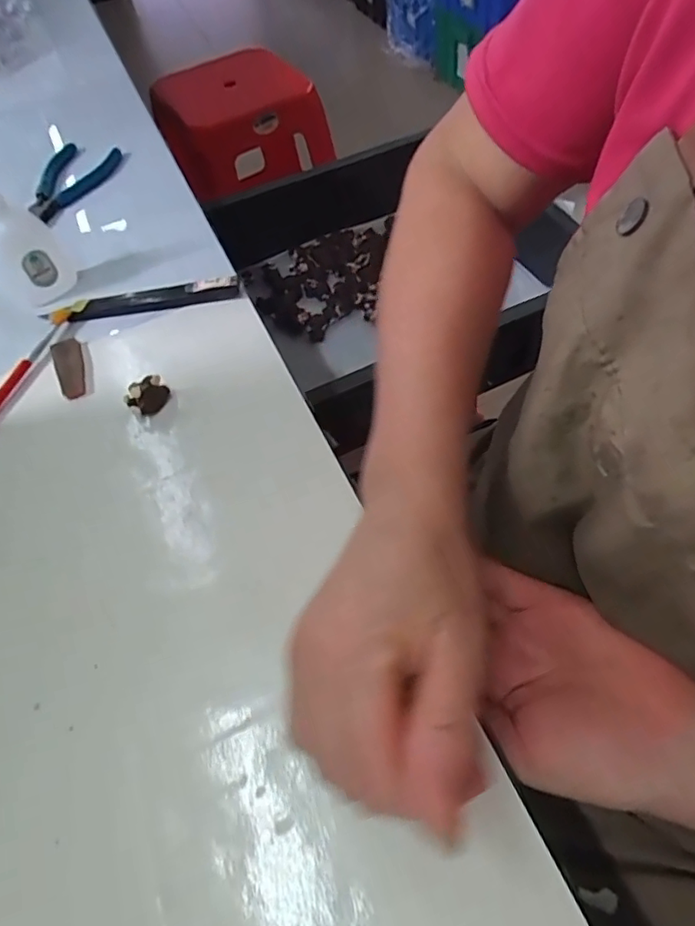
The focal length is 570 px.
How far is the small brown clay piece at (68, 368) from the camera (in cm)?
36.3
